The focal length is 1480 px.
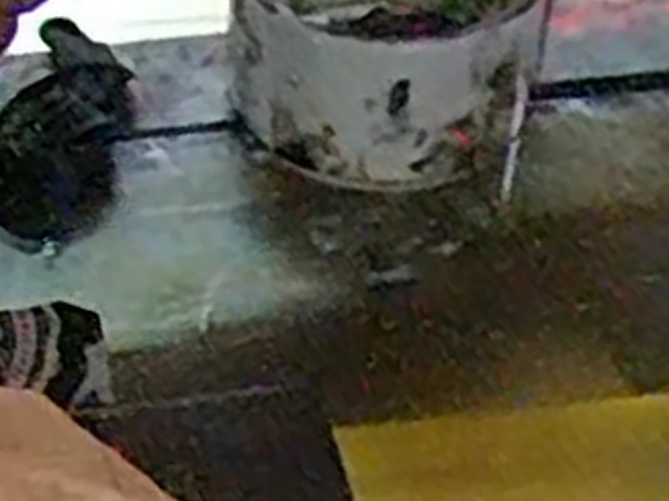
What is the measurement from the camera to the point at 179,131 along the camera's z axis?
38.7 cm

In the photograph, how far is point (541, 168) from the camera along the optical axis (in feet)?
1.27

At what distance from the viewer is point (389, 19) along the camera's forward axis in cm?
42.7

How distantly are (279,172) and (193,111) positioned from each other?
0.03 metres

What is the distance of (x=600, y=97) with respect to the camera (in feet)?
1.35

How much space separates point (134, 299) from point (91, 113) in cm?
6.1

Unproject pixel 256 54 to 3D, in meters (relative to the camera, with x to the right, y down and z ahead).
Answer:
(-0.019, -0.049, 0.366)

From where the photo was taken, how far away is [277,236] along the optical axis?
0.36m

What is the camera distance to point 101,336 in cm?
32.3

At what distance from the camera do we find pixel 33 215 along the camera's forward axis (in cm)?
35.9

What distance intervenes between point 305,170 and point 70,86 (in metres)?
0.06

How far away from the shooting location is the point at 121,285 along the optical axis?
343mm

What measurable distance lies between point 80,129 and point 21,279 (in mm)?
49

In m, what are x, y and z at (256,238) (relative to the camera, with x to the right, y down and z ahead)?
(-0.019, -0.003, 0.361)

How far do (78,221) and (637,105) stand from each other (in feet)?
0.51

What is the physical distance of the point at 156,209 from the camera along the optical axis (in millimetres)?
367

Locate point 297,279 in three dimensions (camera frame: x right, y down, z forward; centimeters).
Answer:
(-0.9, 0.7, 35.2)
